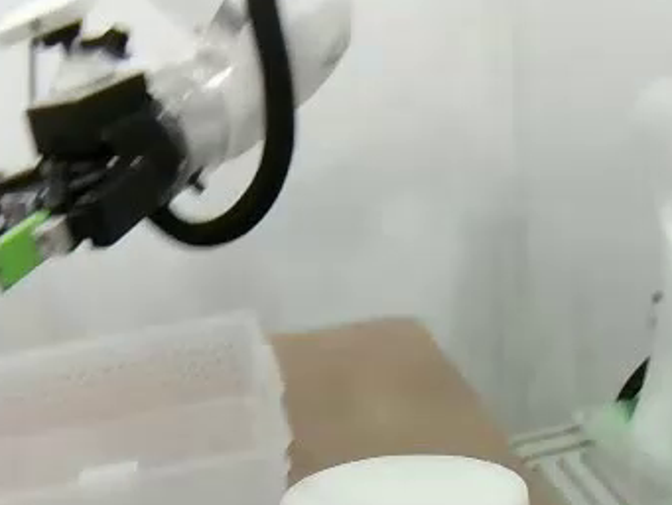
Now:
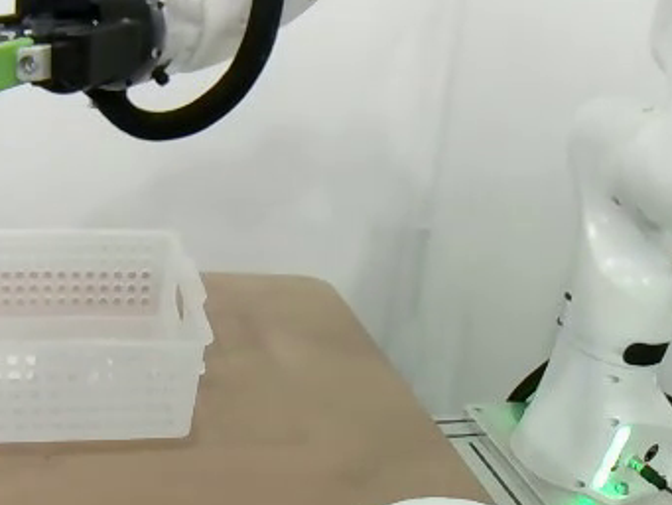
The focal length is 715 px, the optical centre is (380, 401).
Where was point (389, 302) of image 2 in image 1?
[496, 297]
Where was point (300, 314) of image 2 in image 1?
[388, 366]
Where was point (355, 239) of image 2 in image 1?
[451, 241]
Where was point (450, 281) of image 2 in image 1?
[553, 265]
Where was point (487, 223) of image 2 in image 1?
[580, 202]
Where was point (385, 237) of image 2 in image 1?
[480, 234]
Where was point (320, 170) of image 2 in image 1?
[403, 180]
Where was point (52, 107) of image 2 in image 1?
hidden
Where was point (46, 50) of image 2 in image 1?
[61, 222]
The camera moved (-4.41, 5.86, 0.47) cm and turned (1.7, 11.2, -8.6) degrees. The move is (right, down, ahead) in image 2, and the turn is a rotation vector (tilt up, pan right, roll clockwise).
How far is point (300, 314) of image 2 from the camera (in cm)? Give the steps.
Match in image 1: (388, 366)
Lens distortion: small
With the camera's turn undone = (388, 366) rotated by (-1.7, -11.2, 8.6) degrees = (251, 378)
Parallax in y = 378 - 314 = 64 px
Pixels from centre = 378 - 401 = -23 px
Depth = (focal length * move down - pixels from centre * move ahead) / parallax = (715 * 5.86 - (-23) * 0.47) / 64 = (4189.9 - (-10.81)) / 64 = 4200.71 / 64 = 65.6 cm
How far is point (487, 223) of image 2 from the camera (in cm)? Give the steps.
Match in image 1: (580, 202)
Lens distortion: too large to triangulate
Estimated depth ≈ 166.3 cm
